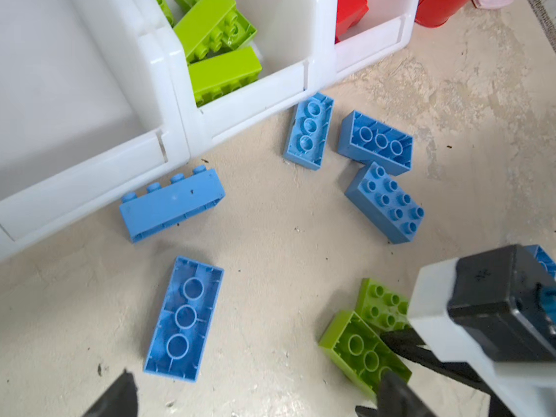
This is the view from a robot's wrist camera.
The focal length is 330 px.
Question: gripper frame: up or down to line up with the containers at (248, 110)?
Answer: In the tool frame, pointing straight at the containers at (248, 110) requires the gripper to move up.

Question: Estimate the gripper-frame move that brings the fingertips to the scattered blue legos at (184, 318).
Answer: Shift 4.3 cm to the left, 6.6 cm down and 9.0 cm forward.

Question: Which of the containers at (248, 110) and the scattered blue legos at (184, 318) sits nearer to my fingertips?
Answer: Closer one's the scattered blue legos.

